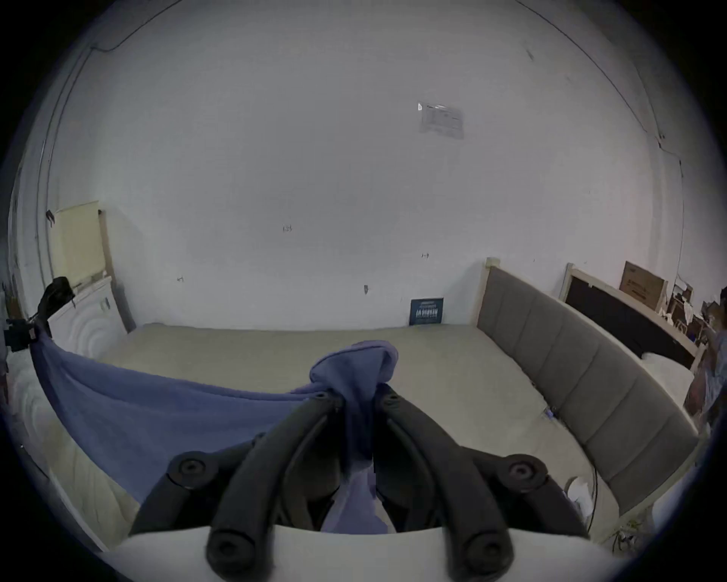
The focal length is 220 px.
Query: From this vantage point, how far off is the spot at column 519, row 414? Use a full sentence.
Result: Relative to the camera, the spot at column 519, row 414 sits at a depth of 0.46 metres.
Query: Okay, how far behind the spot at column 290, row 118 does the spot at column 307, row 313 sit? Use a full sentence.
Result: From the camera, the spot at column 307, row 313 is more distant than the spot at column 290, row 118 by 0.33 metres.
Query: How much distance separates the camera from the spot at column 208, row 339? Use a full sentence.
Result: The camera sees the spot at column 208, row 339 at a depth of 0.84 metres.
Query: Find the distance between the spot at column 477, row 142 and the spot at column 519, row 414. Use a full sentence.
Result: The Euclidean distance from the spot at column 477, row 142 to the spot at column 519, row 414 measures 1.10 metres.
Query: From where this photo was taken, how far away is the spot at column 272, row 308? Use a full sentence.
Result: The photo places the spot at column 272, row 308 at a depth of 0.96 metres.
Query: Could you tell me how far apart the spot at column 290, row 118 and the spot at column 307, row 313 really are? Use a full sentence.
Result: The vector from the spot at column 290, row 118 to the spot at column 307, row 313 has a length of 0.87 metres.
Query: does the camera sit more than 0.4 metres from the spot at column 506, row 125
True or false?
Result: true
